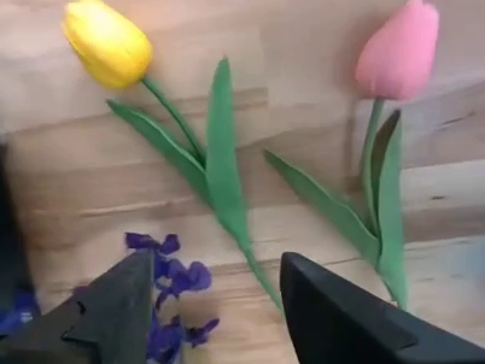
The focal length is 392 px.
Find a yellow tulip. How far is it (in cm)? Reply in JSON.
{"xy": [106, 38], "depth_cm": 18.3}
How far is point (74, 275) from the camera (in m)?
0.246
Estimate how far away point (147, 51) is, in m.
0.196
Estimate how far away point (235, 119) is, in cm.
21.6
